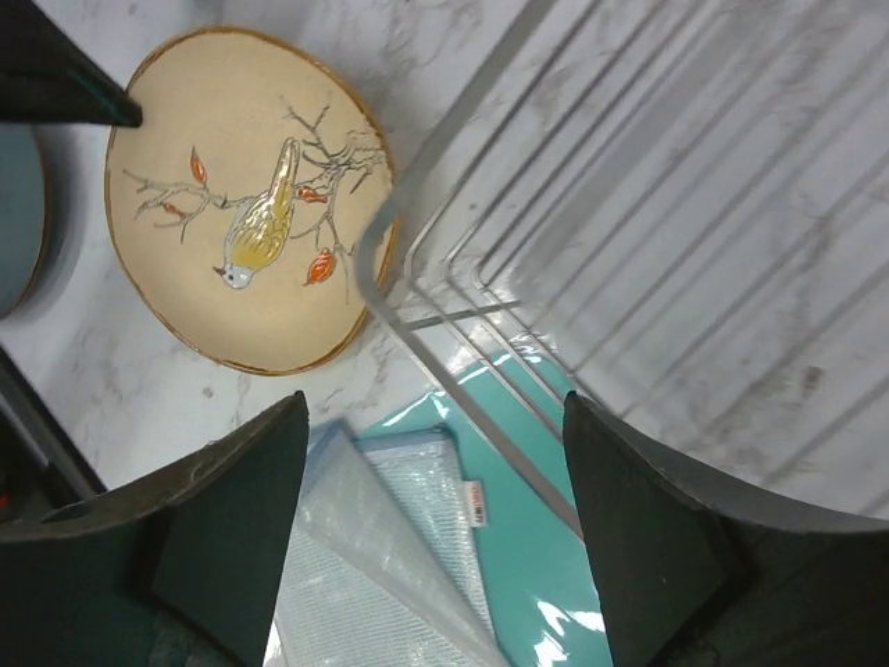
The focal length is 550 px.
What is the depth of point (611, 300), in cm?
27.4
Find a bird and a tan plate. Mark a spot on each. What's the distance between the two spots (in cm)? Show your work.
Bird: pixel (257, 235), depth: about 33.3 cm
Tan plate: pixel (252, 179), depth: about 32.3 cm
Offset in the image plane: about 3.2 cm
Depth offset = 33.3 - 32.3 = 1.0 cm
Distance = sqrt(offset in the image plane^2 + depth offset^2) = sqrt(3.2^2 + 1.0^2) = 3.4 cm
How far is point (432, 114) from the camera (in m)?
0.32
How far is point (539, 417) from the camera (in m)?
0.28
